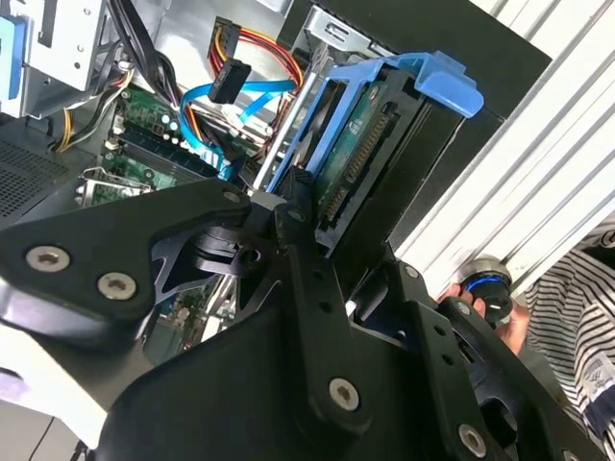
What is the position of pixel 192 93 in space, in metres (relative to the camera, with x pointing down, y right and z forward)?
(-0.088, -0.074, 0.248)

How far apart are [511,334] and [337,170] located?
0.46 meters

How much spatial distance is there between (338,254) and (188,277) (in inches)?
1.85

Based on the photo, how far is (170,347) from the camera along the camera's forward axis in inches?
17.80

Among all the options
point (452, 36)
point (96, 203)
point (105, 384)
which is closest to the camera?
point (105, 384)

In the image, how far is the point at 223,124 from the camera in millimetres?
333

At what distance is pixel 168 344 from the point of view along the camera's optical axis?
453 mm

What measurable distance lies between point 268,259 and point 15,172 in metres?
0.35

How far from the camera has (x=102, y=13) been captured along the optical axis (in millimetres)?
201

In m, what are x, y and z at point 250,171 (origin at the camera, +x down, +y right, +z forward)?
(-0.050, -0.048, 0.334)

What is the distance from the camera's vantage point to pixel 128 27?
236mm

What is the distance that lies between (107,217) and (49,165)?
1.176 ft

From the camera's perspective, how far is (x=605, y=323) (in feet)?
1.89

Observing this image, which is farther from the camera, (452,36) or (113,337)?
(452,36)

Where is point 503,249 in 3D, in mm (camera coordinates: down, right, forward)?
(25, 243, 467)

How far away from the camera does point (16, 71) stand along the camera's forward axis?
0.697 feet

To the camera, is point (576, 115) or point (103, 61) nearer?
point (103, 61)

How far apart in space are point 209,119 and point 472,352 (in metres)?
0.29

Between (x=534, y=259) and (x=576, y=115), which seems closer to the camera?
(x=576, y=115)

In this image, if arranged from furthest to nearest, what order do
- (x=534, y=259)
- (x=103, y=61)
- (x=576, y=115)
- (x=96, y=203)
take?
(x=534, y=259)
(x=96, y=203)
(x=576, y=115)
(x=103, y=61)

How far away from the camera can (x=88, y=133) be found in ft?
1.25

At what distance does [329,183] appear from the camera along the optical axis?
13.3cm

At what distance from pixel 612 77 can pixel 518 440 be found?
407 mm
